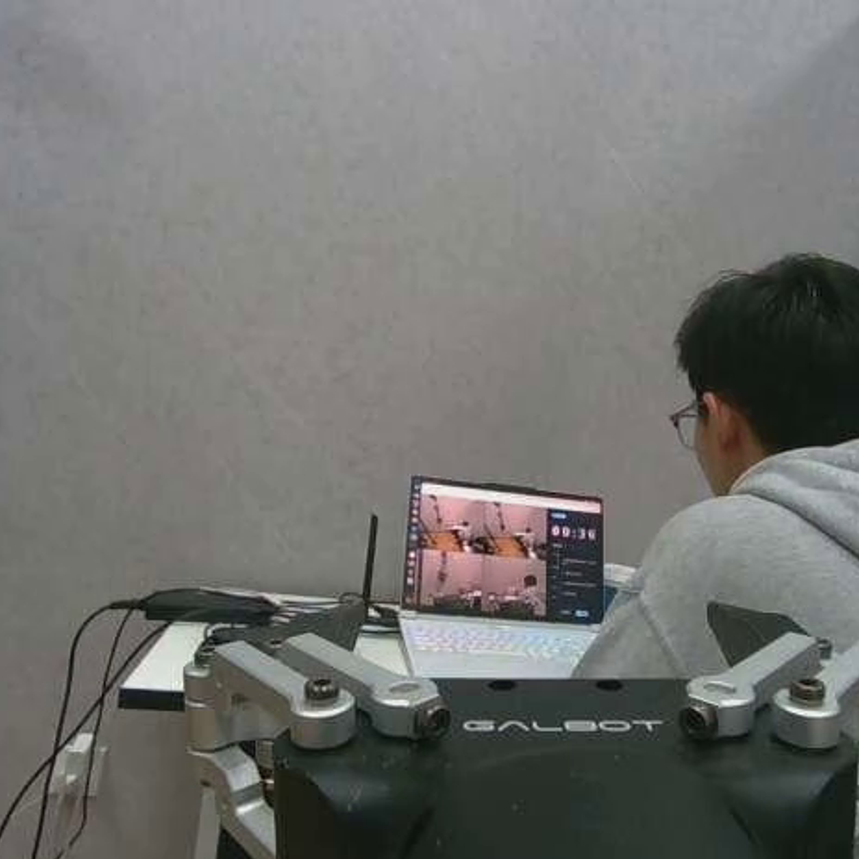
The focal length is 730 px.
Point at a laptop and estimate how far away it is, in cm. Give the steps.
Location: (504, 593)
Edge pixels: (404, 575), (602, 585)
Size in the image = √((602 − 404)² + (585 − 575)²) = 198 px
Actual size ≈ 33.5 cm
Depth = focal length × actual size / size in the image = 730 × 33.5 / 198 = 123.5 cm
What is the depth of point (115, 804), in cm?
126.2
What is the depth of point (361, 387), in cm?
134.1
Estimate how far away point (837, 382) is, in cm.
56.8
